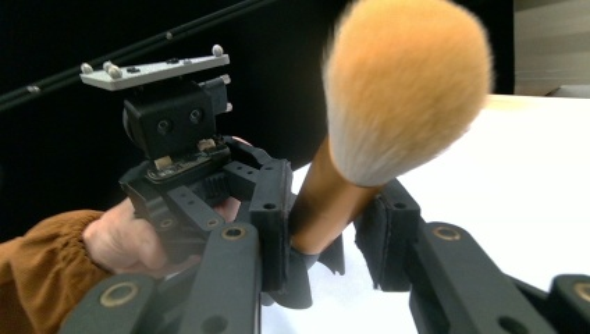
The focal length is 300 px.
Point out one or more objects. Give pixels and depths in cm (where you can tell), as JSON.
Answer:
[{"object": "bristles", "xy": [407, 82]}, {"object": "gold ferrule", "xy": [327, 201], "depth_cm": 8.3}]

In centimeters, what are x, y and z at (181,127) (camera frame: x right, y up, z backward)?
(-6.4, 2.2, -17.1)

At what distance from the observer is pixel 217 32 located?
103.1 cm

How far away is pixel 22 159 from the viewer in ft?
2.940

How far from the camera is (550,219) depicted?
0.239 metres

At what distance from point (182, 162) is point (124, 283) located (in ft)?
0.408

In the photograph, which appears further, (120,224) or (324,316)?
(324,316)

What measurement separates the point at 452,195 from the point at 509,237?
74mm

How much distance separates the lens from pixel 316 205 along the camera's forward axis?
3.33 inches

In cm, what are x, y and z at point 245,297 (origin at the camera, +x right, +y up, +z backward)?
(-0.8, -2.1, -4.8)

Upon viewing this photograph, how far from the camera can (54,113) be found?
89.6cm

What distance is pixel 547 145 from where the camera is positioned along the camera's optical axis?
31.6 centimetres

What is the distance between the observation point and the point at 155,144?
0.164 meters

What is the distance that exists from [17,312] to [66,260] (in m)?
0.051

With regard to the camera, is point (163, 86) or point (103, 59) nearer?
point (163, 86)

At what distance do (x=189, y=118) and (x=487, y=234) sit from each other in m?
0.248

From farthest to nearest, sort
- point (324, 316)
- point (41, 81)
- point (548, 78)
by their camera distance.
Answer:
point (548, 78), point (41, 81), point (324, 316)

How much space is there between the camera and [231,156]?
19.4cm
